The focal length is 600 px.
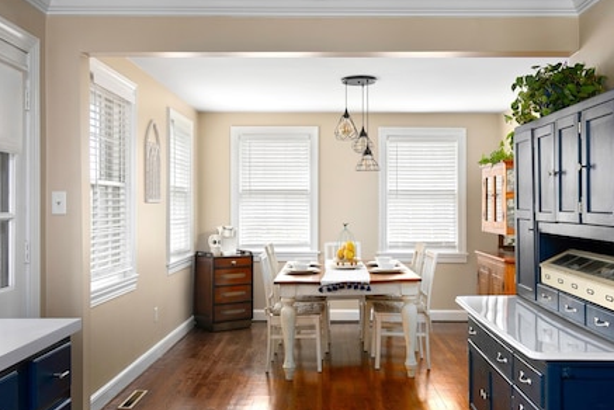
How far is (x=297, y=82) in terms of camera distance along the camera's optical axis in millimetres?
5555

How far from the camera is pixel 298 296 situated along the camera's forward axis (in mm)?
5024

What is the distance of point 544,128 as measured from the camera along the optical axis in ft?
9.39

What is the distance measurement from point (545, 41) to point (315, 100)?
3369 mm

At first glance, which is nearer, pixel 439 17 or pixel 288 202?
pixel 439 17

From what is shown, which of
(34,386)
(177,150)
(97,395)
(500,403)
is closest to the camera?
(34,386)

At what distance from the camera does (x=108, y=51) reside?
349cm

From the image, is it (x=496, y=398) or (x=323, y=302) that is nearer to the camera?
(x=496, y=398)

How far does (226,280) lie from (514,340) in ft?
15.7

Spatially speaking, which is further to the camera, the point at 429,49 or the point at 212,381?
the point at 212,381

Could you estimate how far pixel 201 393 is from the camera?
448cm

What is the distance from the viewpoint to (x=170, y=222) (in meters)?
6.05

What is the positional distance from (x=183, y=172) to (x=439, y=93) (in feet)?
9.44

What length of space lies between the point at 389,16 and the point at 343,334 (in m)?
4.09

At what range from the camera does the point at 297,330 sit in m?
5.49

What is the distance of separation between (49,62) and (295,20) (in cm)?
140

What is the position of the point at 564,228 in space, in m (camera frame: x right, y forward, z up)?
(1.18, 2.68, -0.11)

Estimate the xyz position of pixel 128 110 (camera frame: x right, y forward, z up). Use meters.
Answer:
(-1.43, 4.94, 0.76)

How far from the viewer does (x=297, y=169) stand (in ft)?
24.1

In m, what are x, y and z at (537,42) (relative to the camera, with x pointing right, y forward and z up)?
(1.32, 3.37, 0.93)

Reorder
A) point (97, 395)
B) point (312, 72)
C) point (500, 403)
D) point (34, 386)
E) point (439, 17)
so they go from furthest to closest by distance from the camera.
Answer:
point (312, 72)
point (97, 395)
point (439, 17)
point (500, 403)
point (34, 386)

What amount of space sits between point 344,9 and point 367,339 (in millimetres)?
3470

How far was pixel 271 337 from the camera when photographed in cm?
522
